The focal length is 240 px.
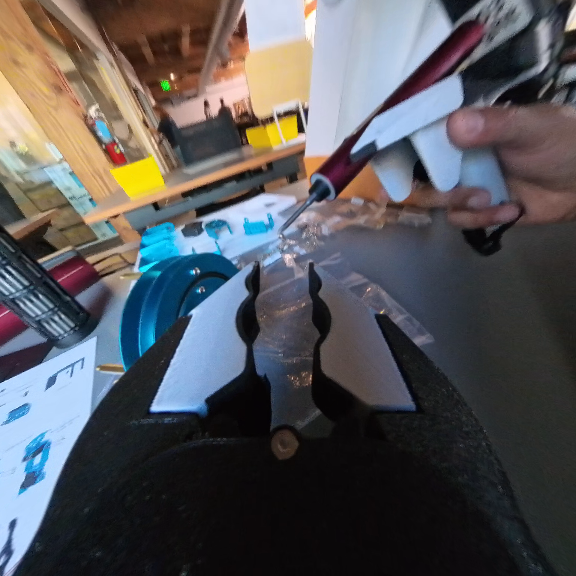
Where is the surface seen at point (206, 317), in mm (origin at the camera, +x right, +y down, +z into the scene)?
(-31, 11, 92)

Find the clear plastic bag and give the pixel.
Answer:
(299, 314)

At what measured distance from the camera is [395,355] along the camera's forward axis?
7.7 centimetres

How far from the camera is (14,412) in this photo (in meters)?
0.257

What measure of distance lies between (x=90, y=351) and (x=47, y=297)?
8.6 centimetres

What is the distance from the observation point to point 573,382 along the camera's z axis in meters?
0.160

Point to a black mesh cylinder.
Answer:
(34,302)

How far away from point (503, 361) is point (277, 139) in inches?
59.83

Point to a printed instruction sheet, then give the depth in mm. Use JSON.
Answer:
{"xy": [40, 414], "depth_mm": 247}

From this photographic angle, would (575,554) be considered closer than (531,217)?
Yes

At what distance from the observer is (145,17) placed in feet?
16.056

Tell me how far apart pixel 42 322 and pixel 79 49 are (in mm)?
5237

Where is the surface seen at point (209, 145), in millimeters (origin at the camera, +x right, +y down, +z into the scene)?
(-600, -1088, 1843)

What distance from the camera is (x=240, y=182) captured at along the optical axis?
4.168ft

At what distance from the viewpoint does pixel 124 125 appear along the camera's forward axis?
420.3 cm

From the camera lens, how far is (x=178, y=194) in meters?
1.297

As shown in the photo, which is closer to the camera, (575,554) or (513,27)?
(575,554)

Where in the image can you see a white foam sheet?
(255,215)

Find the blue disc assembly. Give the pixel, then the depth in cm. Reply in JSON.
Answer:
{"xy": [162, 305], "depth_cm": 14.8}

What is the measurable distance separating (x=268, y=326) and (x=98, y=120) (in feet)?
8.685

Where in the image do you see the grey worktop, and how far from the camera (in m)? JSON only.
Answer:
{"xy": [483, 311], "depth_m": 0.217}

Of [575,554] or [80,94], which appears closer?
[575,554]

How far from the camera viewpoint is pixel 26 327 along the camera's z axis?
397mm
